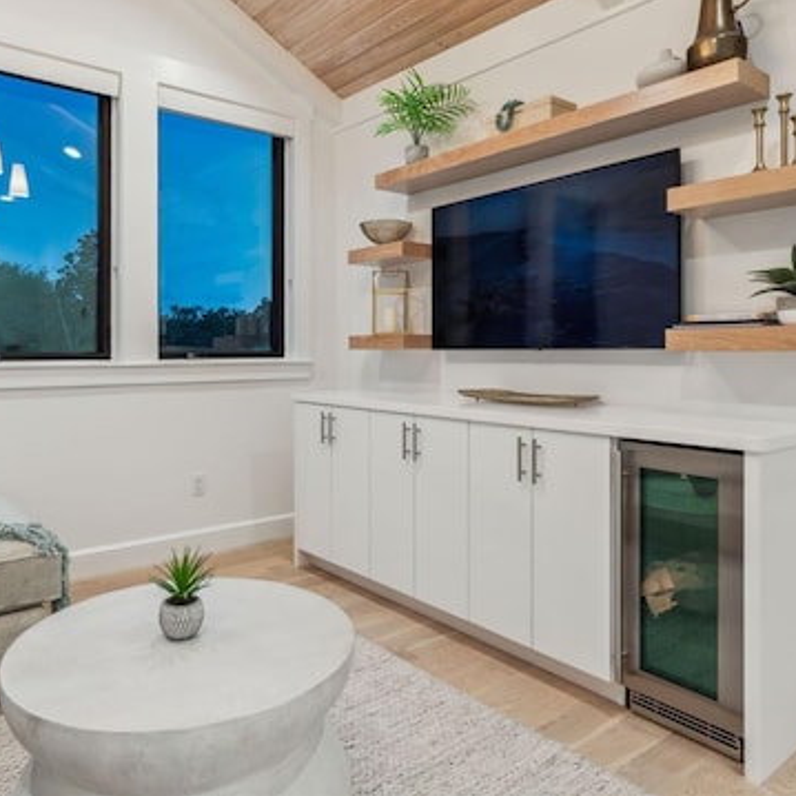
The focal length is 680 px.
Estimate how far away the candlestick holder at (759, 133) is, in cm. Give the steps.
Endpoints: (759, 105), (759, 171)
True span ≈ 21.3 cm
Span in pixels = 171 − 105 = 66 px
Distance = focal length × true span / span in pixels = 680 × 21.3 / 66 = 219.5 cm
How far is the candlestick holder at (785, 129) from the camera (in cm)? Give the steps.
Endpoints: (784, 92), (784, 166)
True span ≈ 23.4 cm
Span in pixels = 166 − 92 = 74 px
Distance = focal length × true span / span in pixels = 680 × 23.4 / 74 = 215.0 cm
